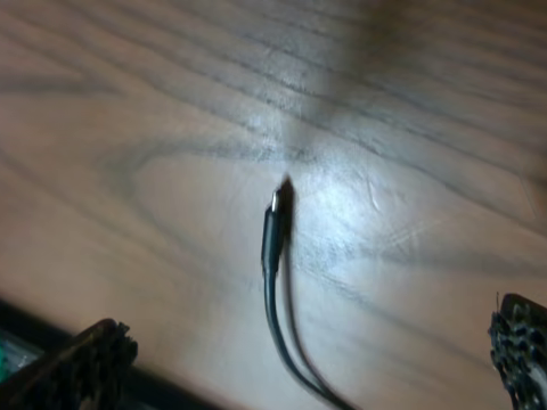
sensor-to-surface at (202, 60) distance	12 cm
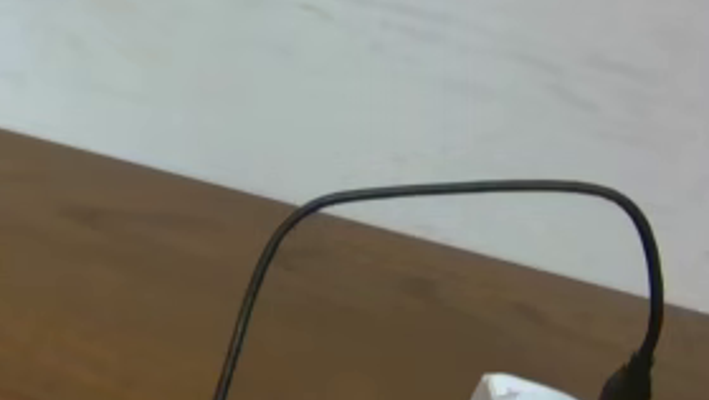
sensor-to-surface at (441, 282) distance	56 cm
